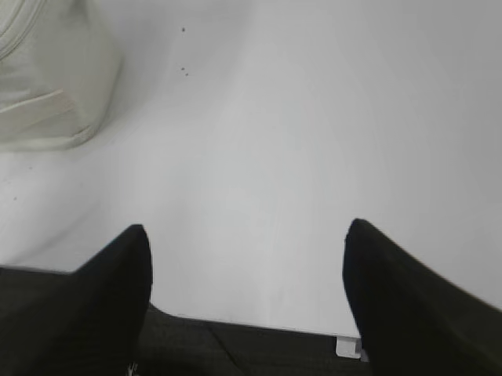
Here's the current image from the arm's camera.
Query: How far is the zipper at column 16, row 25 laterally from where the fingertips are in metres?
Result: left by 0.147
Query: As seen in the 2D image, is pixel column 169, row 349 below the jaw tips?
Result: yes
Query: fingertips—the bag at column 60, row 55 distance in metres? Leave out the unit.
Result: 0.258
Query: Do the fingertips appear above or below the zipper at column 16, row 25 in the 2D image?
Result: below
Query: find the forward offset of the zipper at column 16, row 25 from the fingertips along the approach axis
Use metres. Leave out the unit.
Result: 0.174
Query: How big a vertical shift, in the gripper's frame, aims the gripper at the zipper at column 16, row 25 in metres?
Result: up by 0.057
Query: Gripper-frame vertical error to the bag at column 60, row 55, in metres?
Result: up by 0.033
